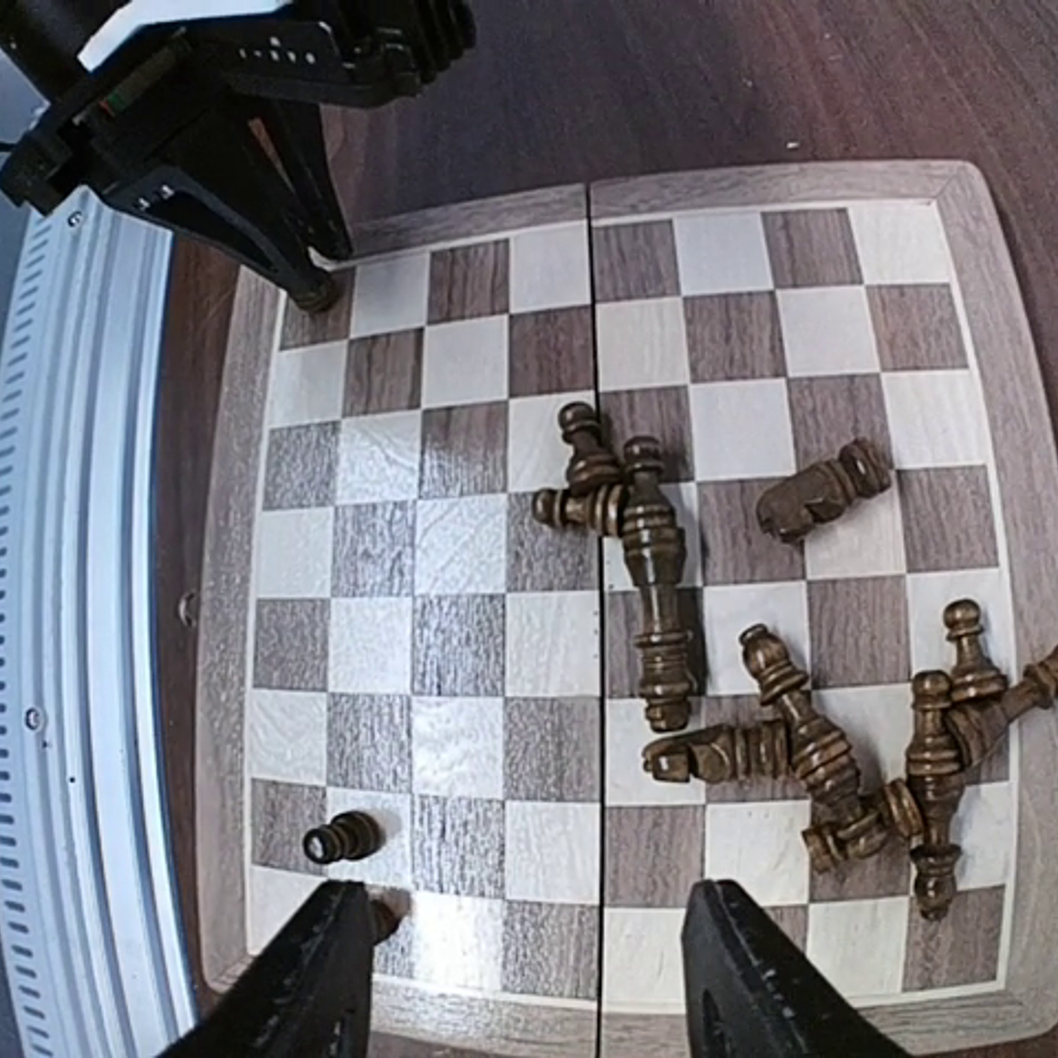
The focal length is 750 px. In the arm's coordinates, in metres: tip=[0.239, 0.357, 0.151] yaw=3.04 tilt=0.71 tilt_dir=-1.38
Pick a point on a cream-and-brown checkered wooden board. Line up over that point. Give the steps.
Cream-and-brown checkered wooden board: at (439, 682)
Where the gripper would land: (624, 818)
Gap right in the image ~ -0.054 m
Gap up in the image ~ 0.041 m
Image right, in the arm's axes = (cos(yaw), sin(yaw)) = (cos(3.04), sin(3.04)) = (-0.995, 0.101)
Image up, in the arm's axes = (-sin(yaw), cos(yaw)) = (-0.101, -0.995)
Move = gap right * image right + gap up * image up = -0.054 * (-0.995, 0.101) + 0.041 * (-0.101, -0.995) = (0.050, -0.046) m
New position = tip + move = (0.239, 0.357) + (0.050, -0.046) = (0.289, 0.311) m
Distance to move = sqrt(0.050**2 + (-0.046)**2) = 0.068 m
Lined up before the move (within 0.02 m)? 0.068 >= 0.02, so no
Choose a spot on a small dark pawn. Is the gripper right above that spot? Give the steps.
Small dark pawn: at (351, 836)
Where the gripper would land: (624, 818)
Gap right in the image ~ -0.080 m
Gap up in the image ~ -0.007 m
Image right, in the arm's axes = (cos(yaw), sin(yaw)) = (cos(3.04), sin(3.04)) = (-0.995, 0.101)
Image up, in the arm's axes = (-sin(yaw), cos(yaw)) = (-0.101, -0.995)
Move = gap right * image right + gap up * image up = -0.080 * (-0.995, 0.101) + (-0.007) * (-0.101, -0.995) = (0.080, -0.001) m
New position = tip + move = (0.239, 0.357) + (0.080, -0.001) = (0.319, 0.356) m
Distance to move = sqrt(0.080**2 + (-0.001)**2) = 0.080 m
Lined up (within 0.02 m)? 0.080 >= 0.02, so no
